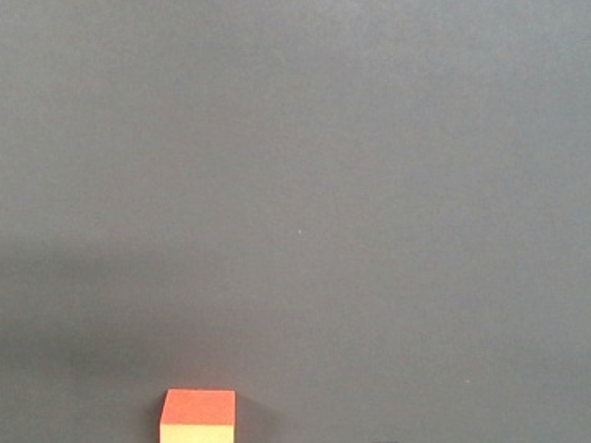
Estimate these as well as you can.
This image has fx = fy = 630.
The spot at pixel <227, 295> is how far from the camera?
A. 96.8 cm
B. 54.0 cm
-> B
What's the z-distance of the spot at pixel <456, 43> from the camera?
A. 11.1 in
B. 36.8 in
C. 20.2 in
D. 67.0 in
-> C
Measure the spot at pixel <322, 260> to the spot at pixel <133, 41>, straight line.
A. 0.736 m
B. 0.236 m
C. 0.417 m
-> B
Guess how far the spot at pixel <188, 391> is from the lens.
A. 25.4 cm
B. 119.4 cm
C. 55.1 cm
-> C
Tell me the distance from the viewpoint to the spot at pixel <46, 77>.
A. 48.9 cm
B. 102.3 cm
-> A
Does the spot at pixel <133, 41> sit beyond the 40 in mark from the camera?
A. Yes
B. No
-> B
